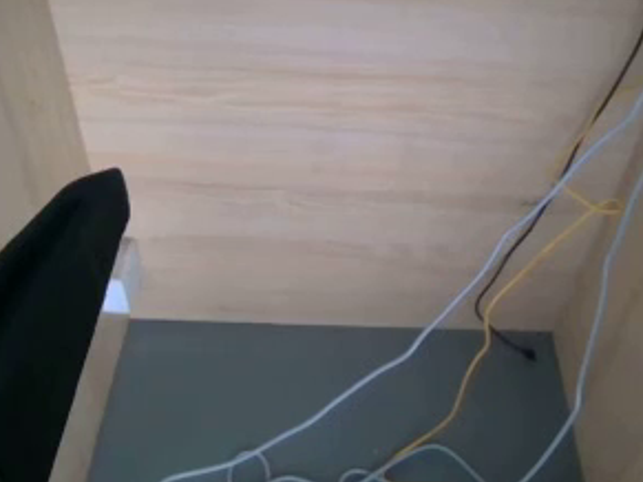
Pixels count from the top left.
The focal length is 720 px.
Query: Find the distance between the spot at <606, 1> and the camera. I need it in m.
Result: Close to 0.825 m.
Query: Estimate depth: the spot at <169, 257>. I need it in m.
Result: It's roughly 1.147 m from the lens.
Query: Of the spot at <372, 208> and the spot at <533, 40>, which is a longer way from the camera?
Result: The spot at <372, 208> is more distant.
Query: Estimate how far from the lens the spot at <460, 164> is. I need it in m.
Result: I'd say 1.010 m.
